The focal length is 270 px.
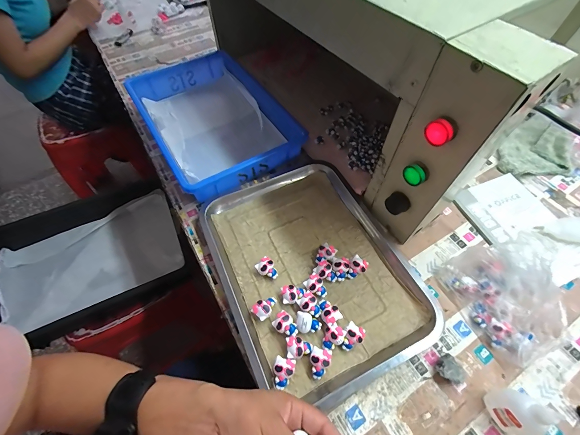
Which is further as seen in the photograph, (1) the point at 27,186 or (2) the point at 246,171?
(1) the point at 27,186

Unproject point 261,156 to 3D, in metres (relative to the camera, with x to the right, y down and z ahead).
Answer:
(-0.050, -0.107, 0.480)

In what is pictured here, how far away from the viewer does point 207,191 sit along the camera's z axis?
46.6 centimetres

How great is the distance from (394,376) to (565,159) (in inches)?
20.93

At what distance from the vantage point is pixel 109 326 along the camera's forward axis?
24.44 inches

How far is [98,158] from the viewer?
1.124 meters

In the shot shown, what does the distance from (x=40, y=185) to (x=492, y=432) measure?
2.044m

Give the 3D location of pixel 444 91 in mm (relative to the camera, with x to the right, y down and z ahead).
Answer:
(153, -125, 271)

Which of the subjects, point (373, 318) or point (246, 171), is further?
point (246, 171)

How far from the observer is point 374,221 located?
46.9 cm

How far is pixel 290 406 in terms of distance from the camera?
0.277 metres

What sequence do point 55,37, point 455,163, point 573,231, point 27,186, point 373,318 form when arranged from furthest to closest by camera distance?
point 27,186 → point 55,37 → point 573,231 → point 373,318 → point 455,163

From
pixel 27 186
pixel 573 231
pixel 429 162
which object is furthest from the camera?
pixel 27 186

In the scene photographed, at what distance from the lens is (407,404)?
33.7cm

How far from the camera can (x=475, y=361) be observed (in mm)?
362

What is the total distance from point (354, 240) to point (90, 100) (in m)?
1.111

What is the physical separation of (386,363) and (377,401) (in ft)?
0.152

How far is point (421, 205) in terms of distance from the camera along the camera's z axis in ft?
1.213

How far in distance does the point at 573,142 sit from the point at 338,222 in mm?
487

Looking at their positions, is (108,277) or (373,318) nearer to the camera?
(373,318)

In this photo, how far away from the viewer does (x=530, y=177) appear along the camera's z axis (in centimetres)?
52.2

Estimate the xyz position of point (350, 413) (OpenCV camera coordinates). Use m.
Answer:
(0.073, 0.236, 0.330)

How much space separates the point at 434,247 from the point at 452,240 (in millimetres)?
36
